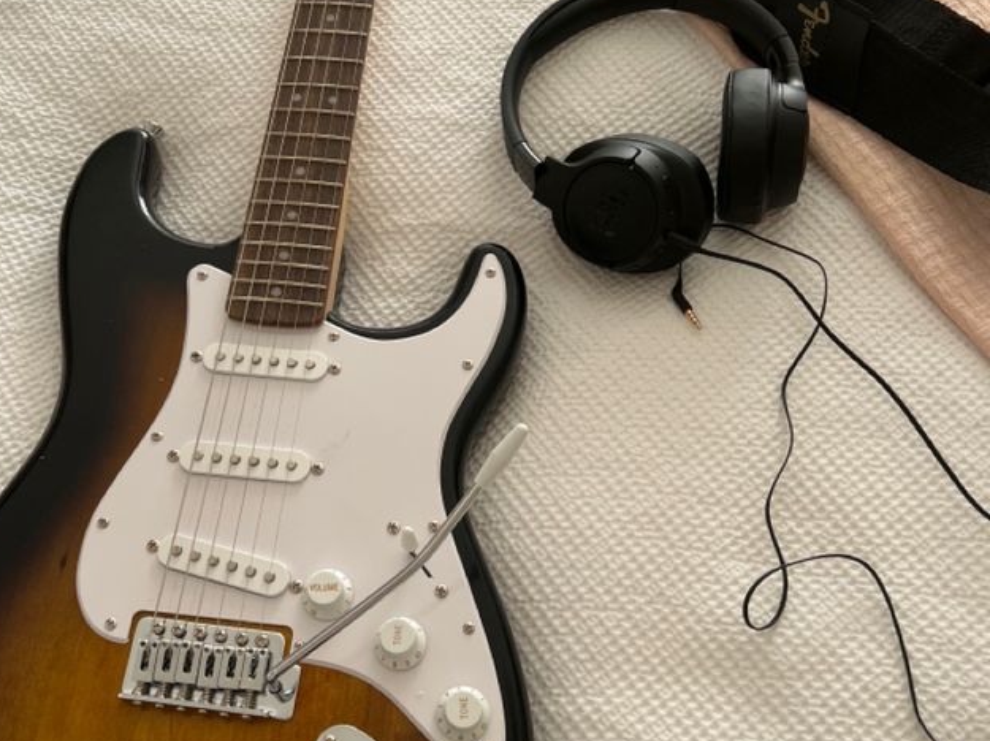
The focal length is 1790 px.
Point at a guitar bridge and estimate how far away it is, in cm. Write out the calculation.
Location: (208, 667)
Endpoints: (129, 657), (298, 676)
Size in the image = √((298 − 129)² + (676 − 657)²) = 170 px
True size ≈ 8.2 cm
Distance from the camera = focal length × true size ÷ size in the image = 1790 × 8.2 ÷ 170 = 86.3 cm
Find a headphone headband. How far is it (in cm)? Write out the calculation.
Location: (621, 5)
Endpoints: (504, 72), (754, 2)
Size in the image = √((754 − 504)² + (72 − 2)²) = 260 px
True size ≈ 14.7 cm
Distance from the camera = focal length × true size ÷ size in the image = 1790 × 14.7 ÷ 260 = 101.2 cm
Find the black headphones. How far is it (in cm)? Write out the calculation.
Location: (659, 170)
Endpoints: (555, 214), (789, 40)
Size in the image = √((789 − 555)² + (214 − 40)²) = 292 px
True size ≈ 15.5 cm
Distance from the camera = focal length × true size ÷ size in the image = 1790 × 15.5 ÷ 292 = 95.0 cm
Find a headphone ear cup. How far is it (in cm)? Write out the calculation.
Location: (632, 201)
Endpoints: (545, 200), (713, 203)
Size in the image = √((713 − 545)² + (203 − 200)²) = 168 px
True size ≈ 8.8 cm
Distance from the camera = focal length × true size ÷ size in the image = 1790 × 8.8 ÷ 168 = 93.8 cm
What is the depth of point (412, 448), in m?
0.907
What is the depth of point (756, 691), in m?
0.878
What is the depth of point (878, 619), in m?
0.890
